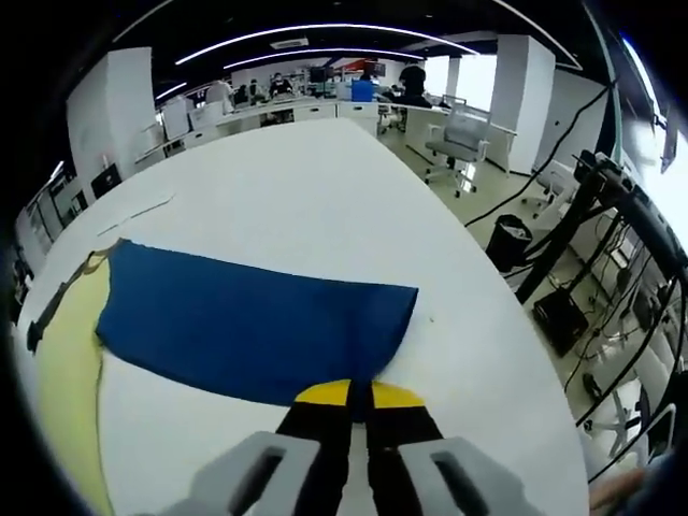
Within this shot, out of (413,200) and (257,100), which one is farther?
(257,100)

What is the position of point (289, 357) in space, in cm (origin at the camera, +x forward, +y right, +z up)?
(13.9, -4.3, -5.4)

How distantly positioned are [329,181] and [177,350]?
0.988 ft

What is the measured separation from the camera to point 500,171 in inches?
110.50

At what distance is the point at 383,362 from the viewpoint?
137mm

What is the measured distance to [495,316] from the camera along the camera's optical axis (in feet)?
0.542

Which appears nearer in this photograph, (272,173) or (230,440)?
(230,440)

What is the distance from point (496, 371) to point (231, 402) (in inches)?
7.35

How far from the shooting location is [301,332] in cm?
15.2

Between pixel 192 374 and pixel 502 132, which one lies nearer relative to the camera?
pixel 192 374

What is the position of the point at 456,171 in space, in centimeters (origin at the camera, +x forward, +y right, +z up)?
(222.0, 115.8, 120.4)

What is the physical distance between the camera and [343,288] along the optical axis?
0.583 ft

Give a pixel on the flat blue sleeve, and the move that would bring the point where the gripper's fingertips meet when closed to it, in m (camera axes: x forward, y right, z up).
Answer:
[247,323], offset (0.027, -0.092, 0.020)

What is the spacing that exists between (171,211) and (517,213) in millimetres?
2694

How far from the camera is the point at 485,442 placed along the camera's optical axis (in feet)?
0.325

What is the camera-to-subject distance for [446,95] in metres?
3.016

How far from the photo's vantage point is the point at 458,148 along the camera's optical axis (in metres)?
1.852

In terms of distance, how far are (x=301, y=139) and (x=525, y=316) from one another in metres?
0.636
